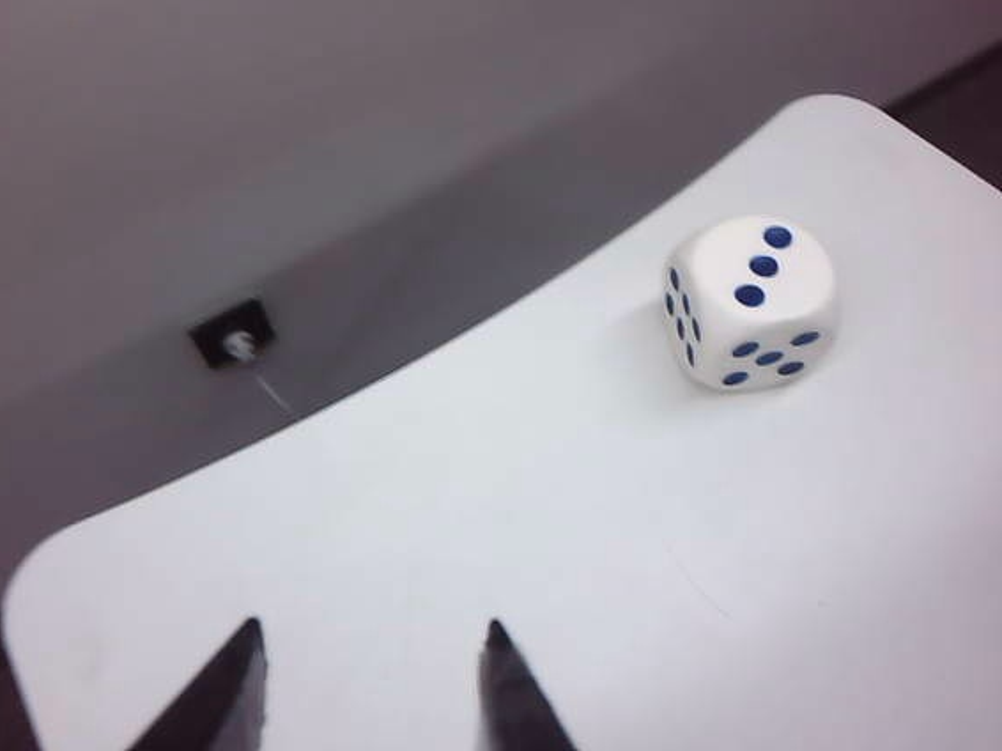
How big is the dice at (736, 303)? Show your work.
Physical span ~ 10.2 cm
Edge pixels: (661, 303), (836, 303)
Apparent span = 836 - 661 = 175 px
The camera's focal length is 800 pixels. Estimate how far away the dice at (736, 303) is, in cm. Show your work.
Distance from the camera = focal length * physical span / apparent span = 800 * 10.2 / 175 = 46.6 cm
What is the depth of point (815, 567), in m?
0.452
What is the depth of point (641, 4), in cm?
95.9
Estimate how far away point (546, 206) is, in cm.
113.4
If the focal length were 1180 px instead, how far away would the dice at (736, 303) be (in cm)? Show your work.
Distance from the camera = focal length * physical span / apparent span = 1180 * 10.2 / 175 = 68.8 cm
